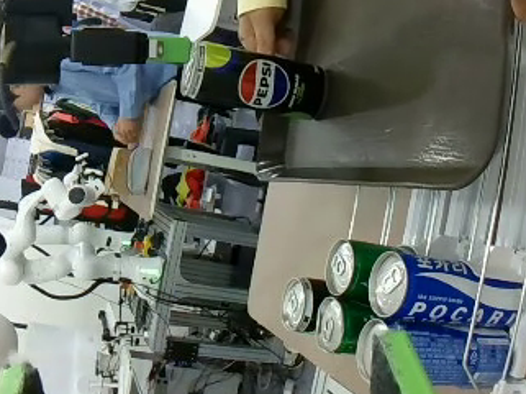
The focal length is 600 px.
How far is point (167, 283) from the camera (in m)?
2.411
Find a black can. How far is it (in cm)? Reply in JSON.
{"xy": [222, 76], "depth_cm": 54.2}
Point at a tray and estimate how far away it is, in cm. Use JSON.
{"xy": [392, 10], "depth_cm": 49.9}
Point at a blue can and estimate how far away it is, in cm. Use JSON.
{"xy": [415, 289], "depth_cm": 43.3}
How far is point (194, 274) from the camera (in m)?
2.975
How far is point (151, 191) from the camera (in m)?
2.300
